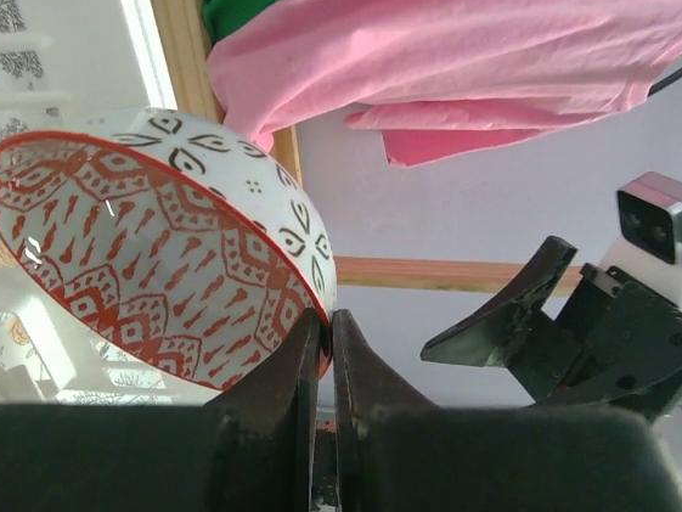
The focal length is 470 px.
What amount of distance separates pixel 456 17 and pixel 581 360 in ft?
0.872

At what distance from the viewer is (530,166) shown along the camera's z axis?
0.668 m

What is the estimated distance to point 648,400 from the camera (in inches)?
9.80

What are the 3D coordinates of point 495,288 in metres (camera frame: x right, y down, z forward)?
(0.189, 0.040, 0.578)

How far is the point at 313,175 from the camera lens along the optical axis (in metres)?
0.725

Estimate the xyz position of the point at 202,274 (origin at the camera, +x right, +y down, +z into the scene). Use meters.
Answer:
(-0.056, 0.007, 0.190)

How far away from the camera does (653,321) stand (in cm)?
26.0

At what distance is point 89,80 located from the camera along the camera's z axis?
172mm

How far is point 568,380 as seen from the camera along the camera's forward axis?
0.985 feet

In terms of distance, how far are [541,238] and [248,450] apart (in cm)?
75.3

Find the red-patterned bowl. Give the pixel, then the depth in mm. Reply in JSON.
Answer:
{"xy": [152, 263], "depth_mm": 186}

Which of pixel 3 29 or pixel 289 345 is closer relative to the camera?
pixel 289 345

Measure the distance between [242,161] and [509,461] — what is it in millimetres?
114

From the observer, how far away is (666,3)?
0.380 metres

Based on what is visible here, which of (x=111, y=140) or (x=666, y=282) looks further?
(x=666, y=282)

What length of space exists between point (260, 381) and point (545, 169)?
672mm

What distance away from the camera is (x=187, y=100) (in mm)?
424

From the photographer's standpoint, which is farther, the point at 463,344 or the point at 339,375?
the point at 463,344
